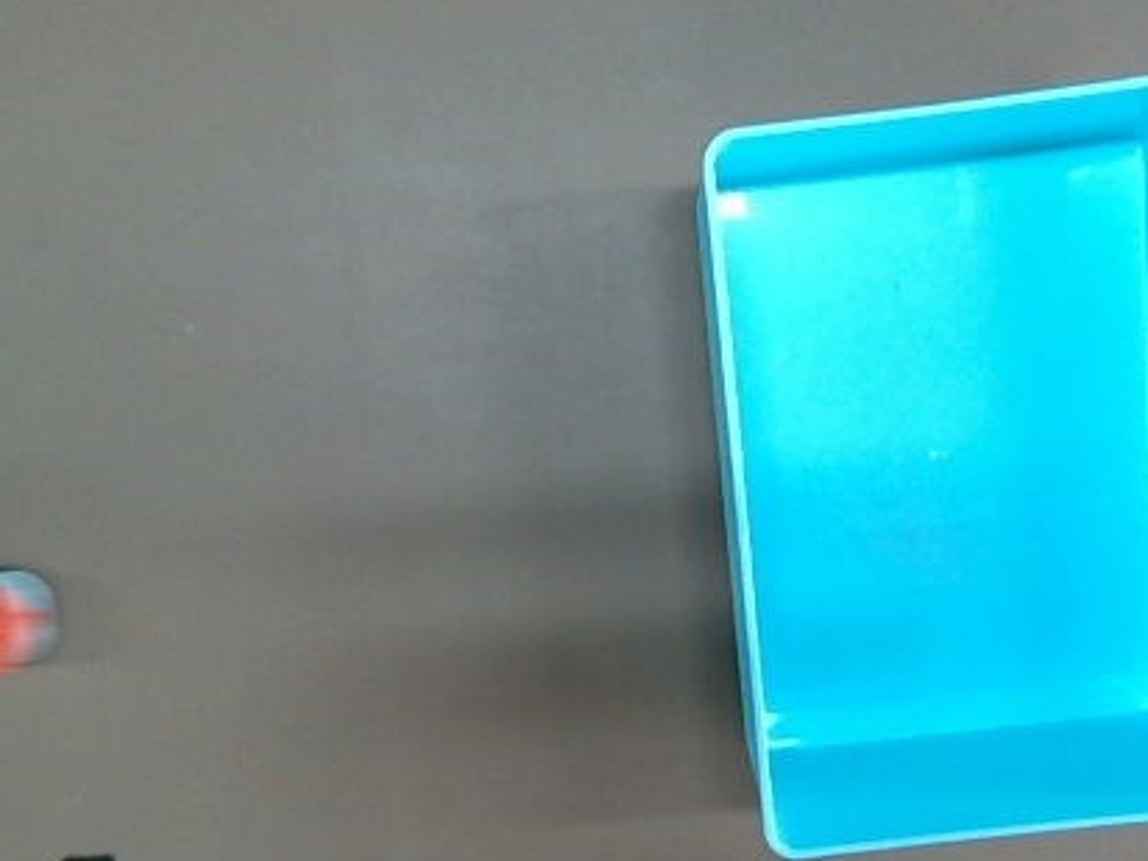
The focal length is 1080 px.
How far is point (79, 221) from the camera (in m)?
0.551
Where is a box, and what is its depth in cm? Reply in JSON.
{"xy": [1010, 455], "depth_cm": 55.1}
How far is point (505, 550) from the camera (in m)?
0.567
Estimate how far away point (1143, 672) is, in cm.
56.3
